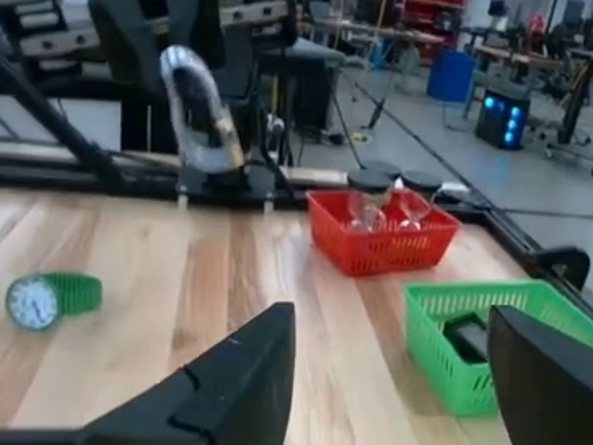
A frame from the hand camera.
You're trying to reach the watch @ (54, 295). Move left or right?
left
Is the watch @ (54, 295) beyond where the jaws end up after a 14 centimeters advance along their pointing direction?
Yes.
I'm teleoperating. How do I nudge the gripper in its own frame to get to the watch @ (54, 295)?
Left: 23.4 centimeters; down: 13.0 centimeters; forward: 26.7 centimeters.
